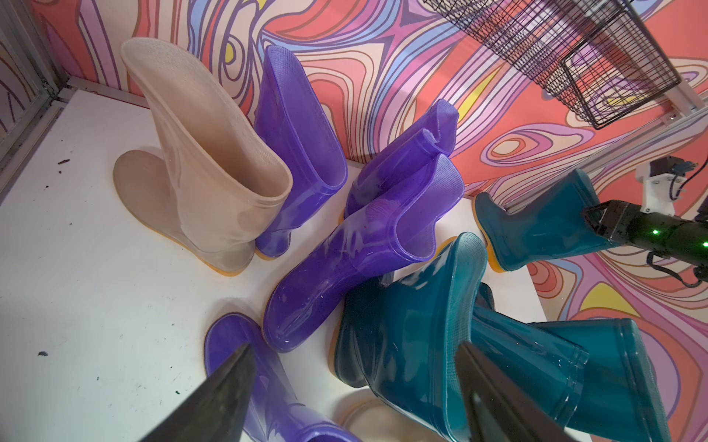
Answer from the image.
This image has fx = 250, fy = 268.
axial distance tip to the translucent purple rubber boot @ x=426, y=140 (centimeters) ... 26.2
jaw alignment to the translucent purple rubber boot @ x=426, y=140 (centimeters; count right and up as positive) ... (+9.1, +2.7)
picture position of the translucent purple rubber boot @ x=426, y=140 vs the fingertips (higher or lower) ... higher
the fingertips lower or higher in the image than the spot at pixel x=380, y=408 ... higher
